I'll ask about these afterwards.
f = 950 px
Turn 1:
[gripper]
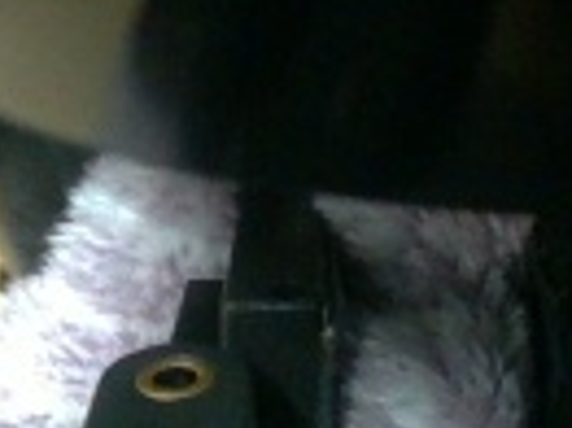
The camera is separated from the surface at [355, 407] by eight centimetres.
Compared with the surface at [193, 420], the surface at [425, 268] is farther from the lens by two centimetres.
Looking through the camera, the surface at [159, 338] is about ten centimetres away.
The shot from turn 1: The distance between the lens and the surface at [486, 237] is nine centimetres.
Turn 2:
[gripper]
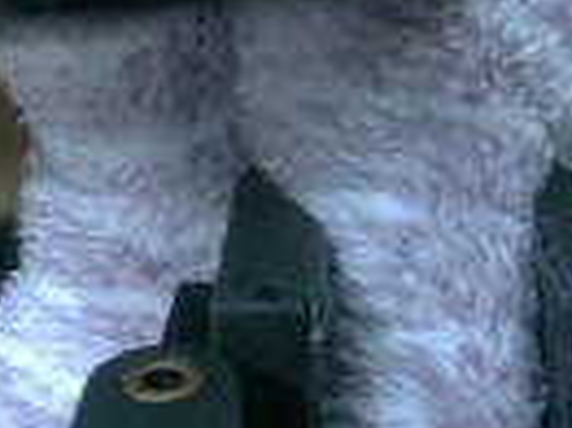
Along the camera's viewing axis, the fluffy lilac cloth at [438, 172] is nine centimetres out.
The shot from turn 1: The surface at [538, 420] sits eight centimetres from the camera.
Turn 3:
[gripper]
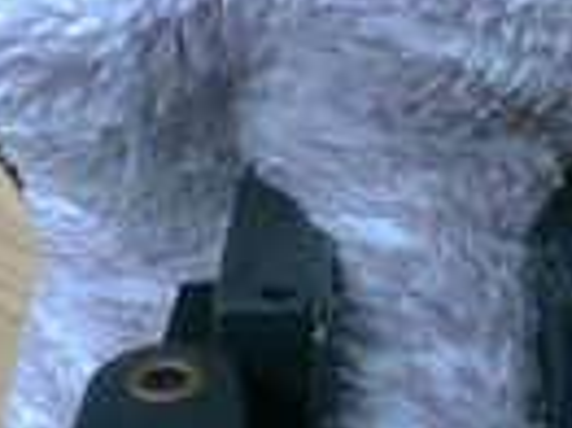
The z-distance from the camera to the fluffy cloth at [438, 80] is nine centimetres.
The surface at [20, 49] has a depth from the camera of nine centimetres.
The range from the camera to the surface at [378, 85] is nine centimetres.
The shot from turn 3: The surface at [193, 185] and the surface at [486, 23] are three centimetres apart.
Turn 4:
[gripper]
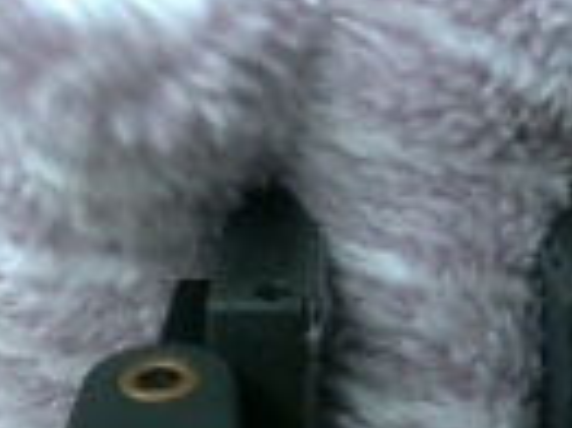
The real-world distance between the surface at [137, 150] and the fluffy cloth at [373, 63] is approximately two centimetres.
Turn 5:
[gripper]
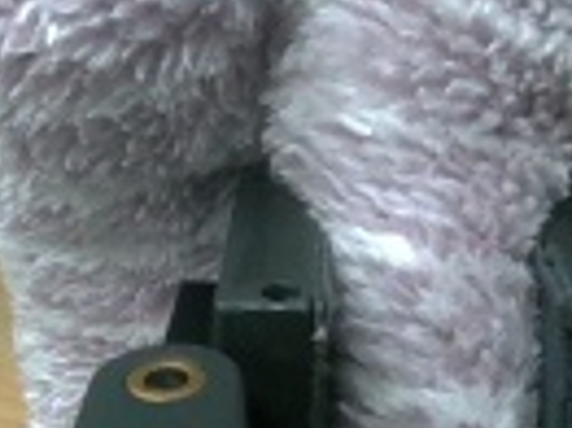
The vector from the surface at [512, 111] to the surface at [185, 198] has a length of three centimetres.
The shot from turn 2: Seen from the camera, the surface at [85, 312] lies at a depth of eleven centimetres.
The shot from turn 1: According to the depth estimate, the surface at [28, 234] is ten centimetres from the camera.
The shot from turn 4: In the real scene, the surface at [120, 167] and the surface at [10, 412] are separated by three centimetres, point to point.
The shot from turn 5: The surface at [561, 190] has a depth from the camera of nine centimetres.
